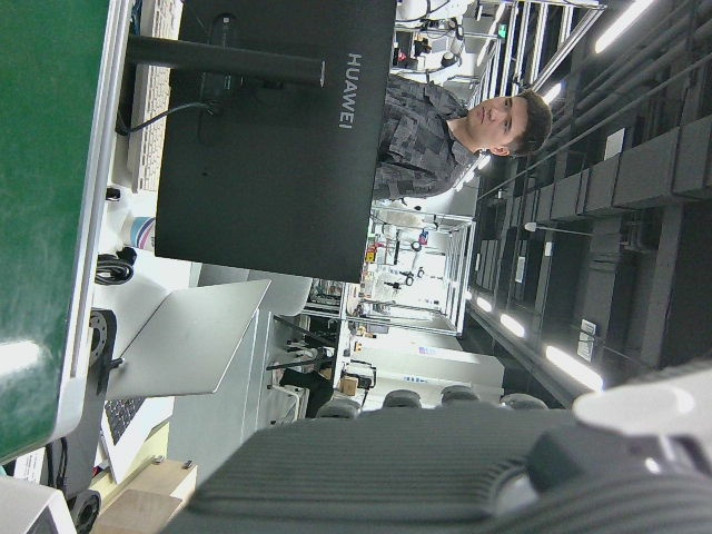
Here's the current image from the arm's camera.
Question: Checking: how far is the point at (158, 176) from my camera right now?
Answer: 80.4cm.

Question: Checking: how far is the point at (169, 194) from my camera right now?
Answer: 77.6cm.

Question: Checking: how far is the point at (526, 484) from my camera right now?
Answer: 8.5cm.

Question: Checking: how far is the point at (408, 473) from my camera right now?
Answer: 9.1cm.

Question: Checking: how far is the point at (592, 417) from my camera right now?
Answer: 9.0cm.

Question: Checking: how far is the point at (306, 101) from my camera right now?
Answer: 73.6cm.

